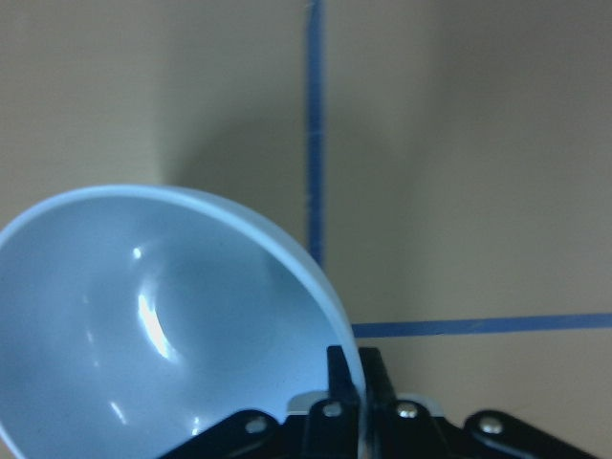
> Can you estimate how far pixel (409, 202) is from pixel (66, 352)? Give it in centimeters. Number only.
19.5
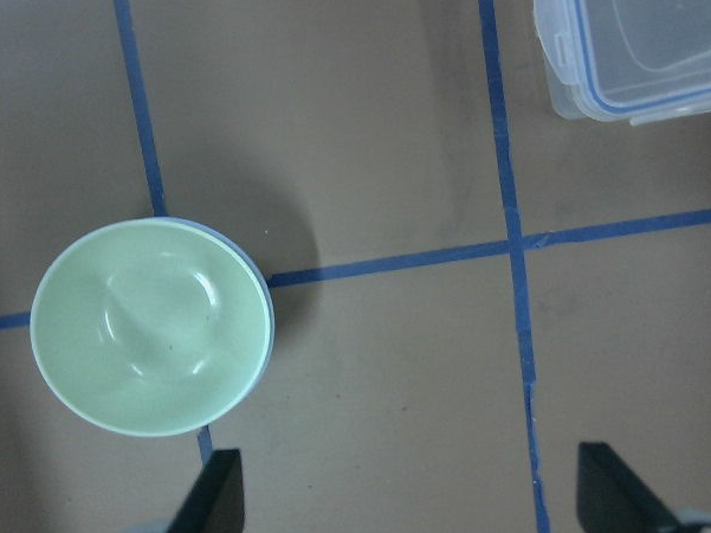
> Can you estimate how far pixel (576, 389) is from pixel (290, 13)? Give it in centimeters. Number only.
33.2
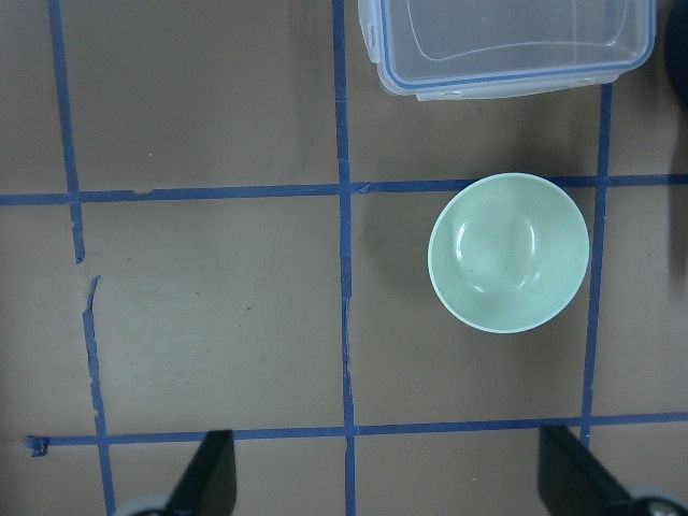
> Can you estimate how far pixel (590, 446) is from pixel (294, 163)? Give it in centimeters. Number only.
41.1
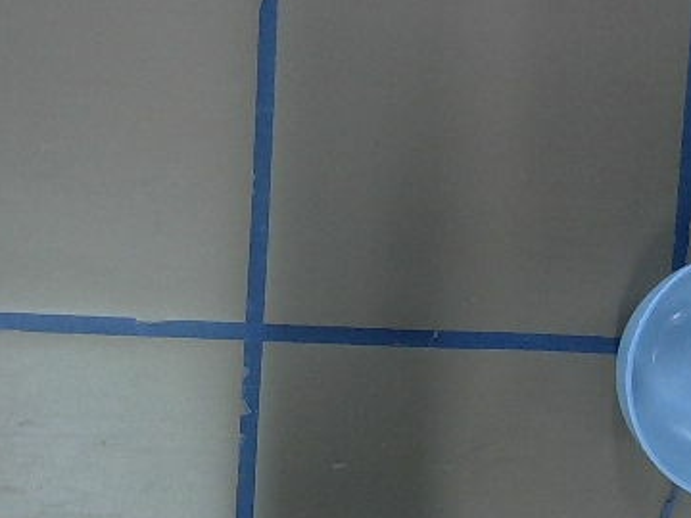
> Can you estimate how far pixel (667, 386) is from pixel (686, 463)? Give it in centimeters. Number only.
4.6
